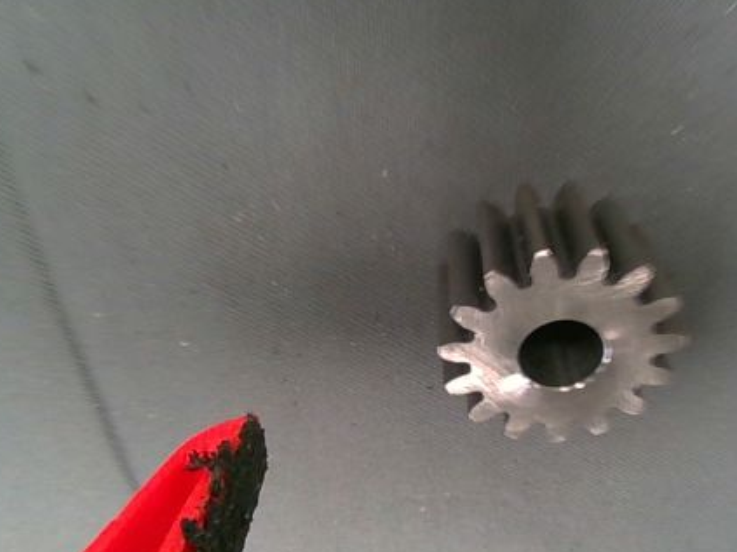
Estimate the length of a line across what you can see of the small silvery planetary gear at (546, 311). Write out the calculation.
Real size: about 3.5 cm
Endpoints: (446, 305), (665, 320)
Apparent size = sqrt((665 - 446)^2 + (320 - 305)^2) = 220 px
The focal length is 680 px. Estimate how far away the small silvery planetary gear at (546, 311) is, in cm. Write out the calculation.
Depth = focal length * real size / apparent size = 680 * 3.5 / 220 = 10.8 cm
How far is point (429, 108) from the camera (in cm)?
11.2
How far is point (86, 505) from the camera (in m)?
0.165
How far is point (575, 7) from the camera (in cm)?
10.4
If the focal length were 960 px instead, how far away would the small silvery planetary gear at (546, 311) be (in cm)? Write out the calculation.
Depth = focal length * real size / apparent size = 960 * 3.5 / 220 = 15.3 cm
